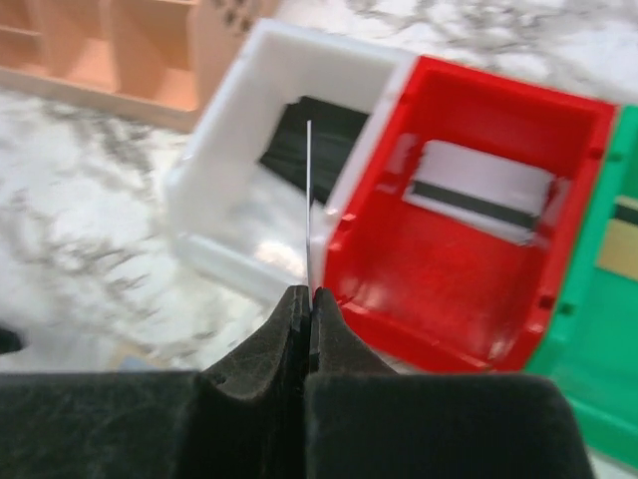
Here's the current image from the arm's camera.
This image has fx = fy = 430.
which is nearer, the point at column 413, row 398 or the point at column 439, row 173
Reply in plain English.
Weighing the point at column 413, row 398 against the point at column 439, row 173 for camera distance, the nearer is the point at column 413, row 398.
What distance separates the point at column 330, row 239 from the camera, in m? Reply in plain English.
Seen from the camera, the point at column 330, row 239 lies at a depth of 0.246 meters.
Is the point at column 166, row 140 more distant from the camera than 0.97 meters?
No.
Is the gap between the camera and the point at column 73, row 96 smaller than 0.2 meters?
No.
What is the distance between the camera and the point at column 0, row 276, in m? Reply in plain English.
From the lens, the point at column 0, row 276 is about 0.386 meters away.
Please compute the straight-line distance between the point at column 330, row 239 and the point at column 166, row 140. Report lengths in m. Reply in plain English.
The distance separating the point at column 330, row 239 and the point at column 166, row 140 is roughly 0.224 meters.
